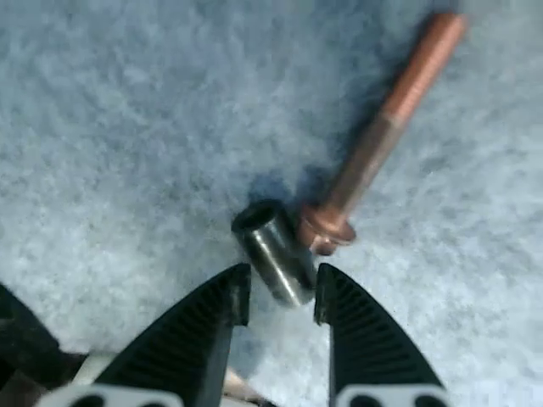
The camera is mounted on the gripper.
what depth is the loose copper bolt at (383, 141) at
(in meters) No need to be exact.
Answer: approx. 0.11 m
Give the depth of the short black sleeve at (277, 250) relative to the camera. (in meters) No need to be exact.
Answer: approx. 0.12 m
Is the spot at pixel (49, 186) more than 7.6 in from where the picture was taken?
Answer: nope
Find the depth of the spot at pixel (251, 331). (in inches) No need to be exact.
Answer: approx. 6 in
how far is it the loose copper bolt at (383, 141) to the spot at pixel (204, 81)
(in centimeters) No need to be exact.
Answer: approx. 5 cm
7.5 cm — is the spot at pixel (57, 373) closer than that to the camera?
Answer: nope
